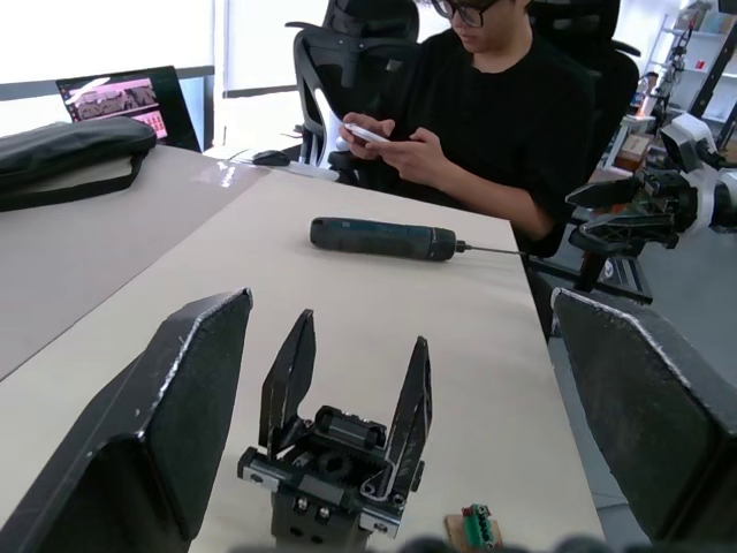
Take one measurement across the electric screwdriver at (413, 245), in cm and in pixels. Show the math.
Real span ~ 3.7 cm
Edges: (412, 259), (416, 226)
Span in the image = sqrt((416 - 412)**2 + (259 - 226)**2) = 33 px
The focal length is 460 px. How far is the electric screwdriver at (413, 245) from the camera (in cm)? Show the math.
Depth = focal length * real span / span in the image = 460 * 3.7 / 33 = 51.6 cm
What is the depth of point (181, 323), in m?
0.075
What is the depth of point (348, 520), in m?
0.183
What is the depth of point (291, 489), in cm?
19.4
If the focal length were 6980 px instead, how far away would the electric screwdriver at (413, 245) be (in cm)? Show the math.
Depth = focal length * real span / span in the image = 6980 * 3.7 / 33 = 782.6 cm
